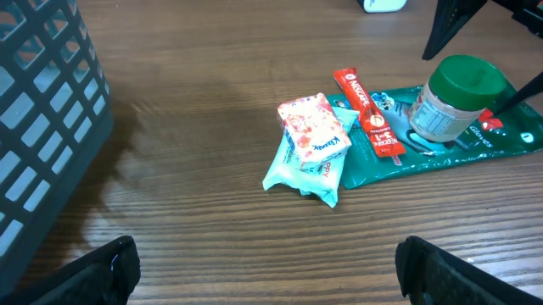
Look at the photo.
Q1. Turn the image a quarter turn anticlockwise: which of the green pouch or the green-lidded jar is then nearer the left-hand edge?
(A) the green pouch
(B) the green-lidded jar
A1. B

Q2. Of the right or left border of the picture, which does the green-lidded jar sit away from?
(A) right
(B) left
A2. B

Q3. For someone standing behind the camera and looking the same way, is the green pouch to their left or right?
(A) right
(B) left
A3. A

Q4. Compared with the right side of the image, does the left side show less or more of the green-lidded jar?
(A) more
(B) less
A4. B

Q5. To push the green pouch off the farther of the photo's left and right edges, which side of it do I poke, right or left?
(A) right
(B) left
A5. A

